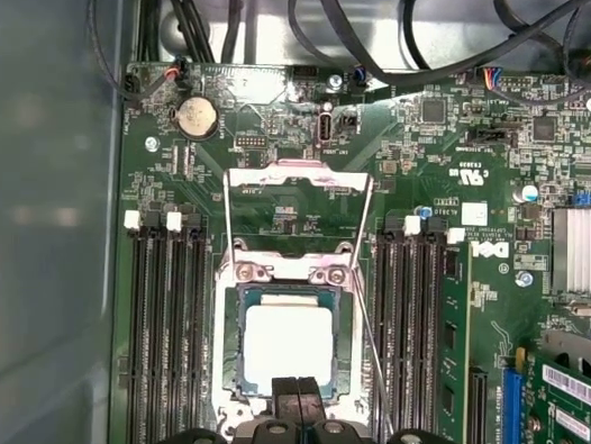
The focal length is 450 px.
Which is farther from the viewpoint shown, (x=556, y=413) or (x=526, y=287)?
(x=526, y=287)

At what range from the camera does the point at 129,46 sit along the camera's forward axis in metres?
0.23

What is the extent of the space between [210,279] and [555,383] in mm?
163

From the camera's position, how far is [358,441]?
0.343 ft

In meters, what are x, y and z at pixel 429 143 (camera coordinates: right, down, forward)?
(0.070, -0.041, 0.235)

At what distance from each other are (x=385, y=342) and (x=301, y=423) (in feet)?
0.38

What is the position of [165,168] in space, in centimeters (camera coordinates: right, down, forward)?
(-6.8, -2.8, 22.8)

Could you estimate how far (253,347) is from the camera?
22.1 centimetres

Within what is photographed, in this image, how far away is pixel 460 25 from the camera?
0.821 ft

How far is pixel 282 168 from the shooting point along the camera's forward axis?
0.585 ft

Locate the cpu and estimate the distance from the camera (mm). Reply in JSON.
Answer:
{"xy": [288, 346], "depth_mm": 221}

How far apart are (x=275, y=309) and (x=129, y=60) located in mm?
154

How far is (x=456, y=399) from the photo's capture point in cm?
20.8

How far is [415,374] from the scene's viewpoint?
0.754 feet

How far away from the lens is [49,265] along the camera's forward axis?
16.5 centimetres

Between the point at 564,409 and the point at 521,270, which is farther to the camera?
the point at 521,270

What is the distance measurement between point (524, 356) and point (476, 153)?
0.340ft
